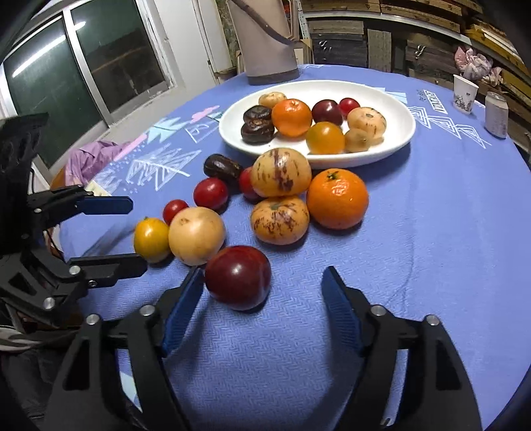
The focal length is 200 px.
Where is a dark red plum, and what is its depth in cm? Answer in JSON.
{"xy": [238, 277], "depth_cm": 10.6}
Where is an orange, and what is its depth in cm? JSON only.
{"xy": [337, 199], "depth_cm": 12.5}
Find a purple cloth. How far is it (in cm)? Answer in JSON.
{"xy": [93, 156], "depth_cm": 65.1}
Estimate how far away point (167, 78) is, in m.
1.116
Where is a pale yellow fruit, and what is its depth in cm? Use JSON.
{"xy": [196, 234], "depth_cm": 13.3}
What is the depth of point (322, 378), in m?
0.084
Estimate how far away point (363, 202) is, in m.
0.126
